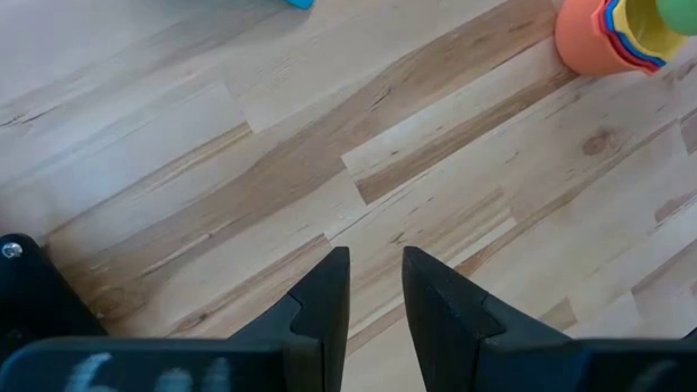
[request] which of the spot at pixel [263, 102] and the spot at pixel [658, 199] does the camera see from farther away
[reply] The spot at pixel [658, 199].
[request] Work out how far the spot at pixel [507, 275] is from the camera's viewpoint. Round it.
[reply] Approximately 33 cm.
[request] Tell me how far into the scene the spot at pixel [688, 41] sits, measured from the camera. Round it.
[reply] Approximately 36 cm.
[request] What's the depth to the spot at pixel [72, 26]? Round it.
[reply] Approximately 23 cm.
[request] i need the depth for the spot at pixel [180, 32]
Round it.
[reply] Approximately 25 cm.
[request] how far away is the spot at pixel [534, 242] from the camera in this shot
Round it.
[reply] Approximately 34 cm.
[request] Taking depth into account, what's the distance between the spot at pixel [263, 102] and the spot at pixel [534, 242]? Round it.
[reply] Approximately 27 cm.
